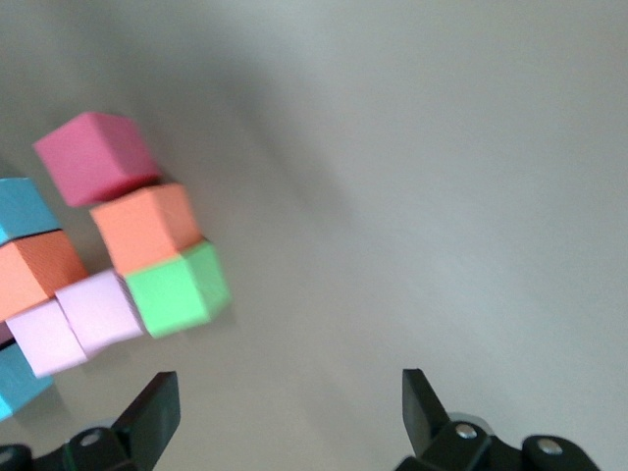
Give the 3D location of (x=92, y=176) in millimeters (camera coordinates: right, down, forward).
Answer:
(-196, -53, 330)

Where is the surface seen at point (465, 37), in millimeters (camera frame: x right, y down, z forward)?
(131, -175, 330)

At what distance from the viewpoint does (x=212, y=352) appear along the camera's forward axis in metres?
0.415

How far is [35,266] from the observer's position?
0.357 meters

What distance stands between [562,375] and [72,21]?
1.955ft

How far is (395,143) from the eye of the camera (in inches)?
13.92

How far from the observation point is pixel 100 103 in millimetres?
374

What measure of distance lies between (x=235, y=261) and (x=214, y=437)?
8.42 inches

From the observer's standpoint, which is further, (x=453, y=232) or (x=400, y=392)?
(x=400, y=392)

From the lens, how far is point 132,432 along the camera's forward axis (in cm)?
11.3

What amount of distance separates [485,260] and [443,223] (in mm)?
55

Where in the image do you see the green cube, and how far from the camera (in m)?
[179, 290], 0.334 m

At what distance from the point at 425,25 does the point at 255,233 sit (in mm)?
246

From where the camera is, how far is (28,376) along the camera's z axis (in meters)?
0.413

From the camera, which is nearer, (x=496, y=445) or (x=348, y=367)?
(x=496, y=445)

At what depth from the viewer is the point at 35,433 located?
18.19 inches

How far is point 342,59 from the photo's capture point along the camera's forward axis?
0.343 m

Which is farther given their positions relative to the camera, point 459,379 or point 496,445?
point 459,379
